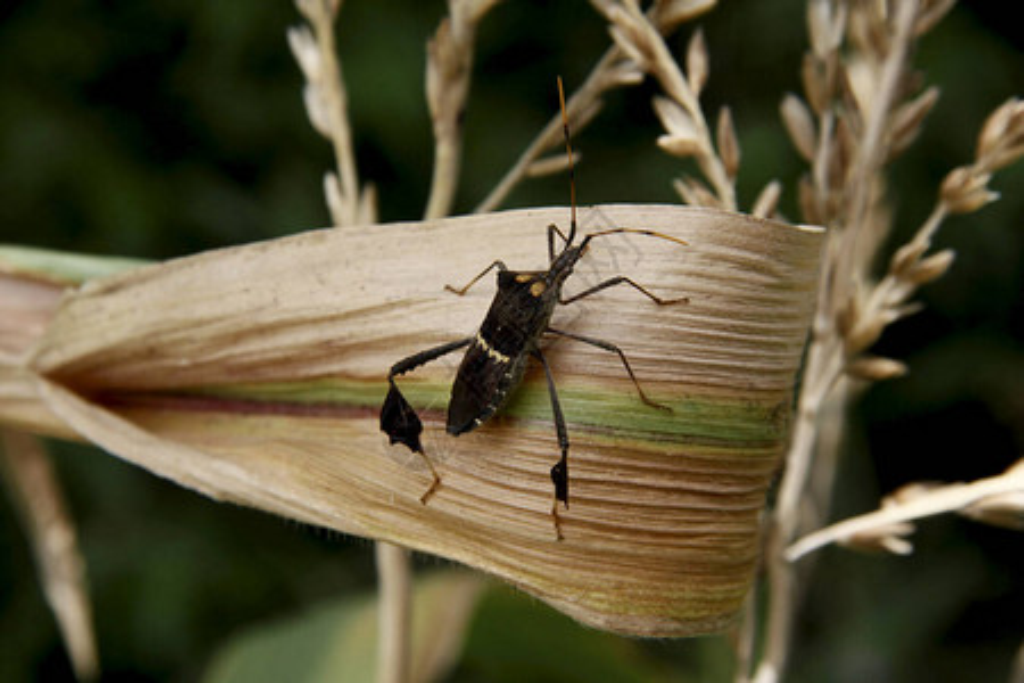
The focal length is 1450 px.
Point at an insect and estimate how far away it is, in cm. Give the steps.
Pixel: (513, 344)
Edges: (422, 499), (604, 231)
Apparent span = √((604 − 422)² + (499 − 231)²) = 324 px
Actual span ≈ 2.5 cm
Distance from the camera = focal length × actual span / apparent span = 1450 × 2.5 / 324 = 11.2 cm
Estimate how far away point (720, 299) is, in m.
0.103
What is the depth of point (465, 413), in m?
0.109
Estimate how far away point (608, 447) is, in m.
0.103
